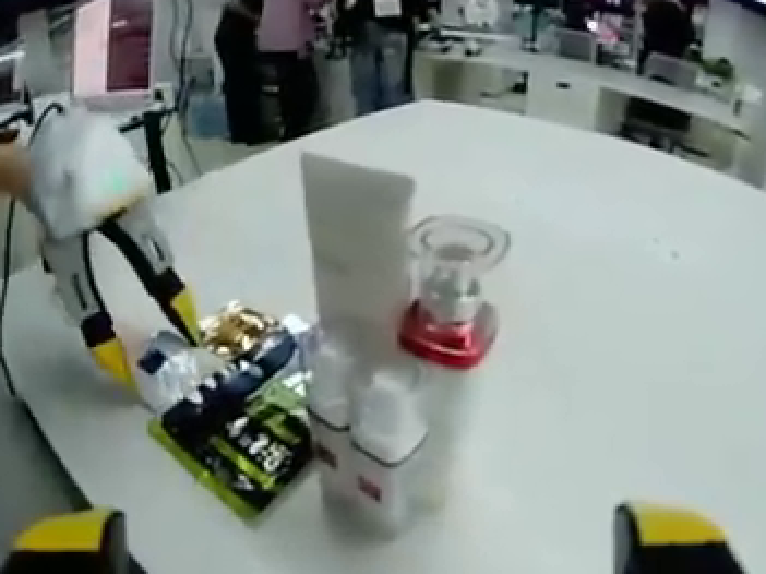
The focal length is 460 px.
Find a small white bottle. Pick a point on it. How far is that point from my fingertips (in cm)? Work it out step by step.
Where the fingertips would meet: pixel (410, 497), depth ~ 12.8 cm
Small white bottle: pixel (387, 426), depth ~ 18.2 cm
Forward = object depth - fingertip depth = 18.2 - 12.8 = 5.4 cm
Right of the fingertips ~ -0.5 cm
Down from the fingertips ~ -0.8 cm
Distance = sqrt(forward**2 + right**2 + down**2) = sqrt(5.4**2 + (-0.5)**2 + (-0.8)**2) = 5.5 cm
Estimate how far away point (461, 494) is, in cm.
25.8
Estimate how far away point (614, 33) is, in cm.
339.3
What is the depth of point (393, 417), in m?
0.18
